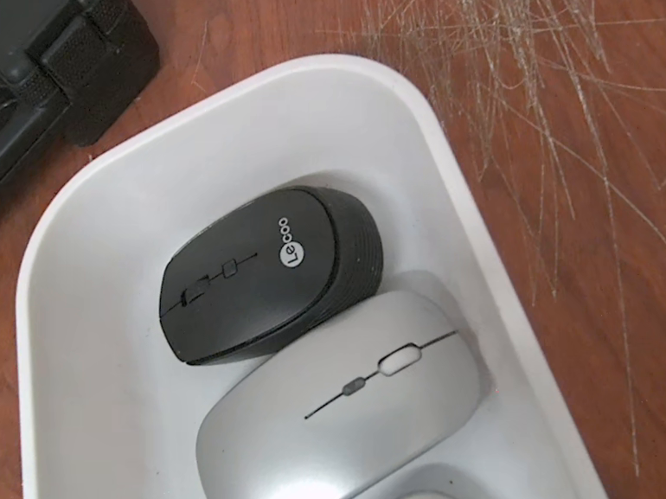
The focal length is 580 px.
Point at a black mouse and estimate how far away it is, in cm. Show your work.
Location: (284, 262)
Endpoints: (163, 333), (369, 214)
Size in pixels = sqrt((369 - 163)^2 + (333 - 214)^2) = 238 px
Physical size ≈ 9.7 cm
Depth = focal length * physical size / size in pixels = 580 * 9.7 / 238 = 23.6 cm
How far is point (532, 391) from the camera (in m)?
0.148
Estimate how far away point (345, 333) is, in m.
0.215
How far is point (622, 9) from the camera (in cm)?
24.8
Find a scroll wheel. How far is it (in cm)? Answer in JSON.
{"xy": [406, 355], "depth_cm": 20.7}
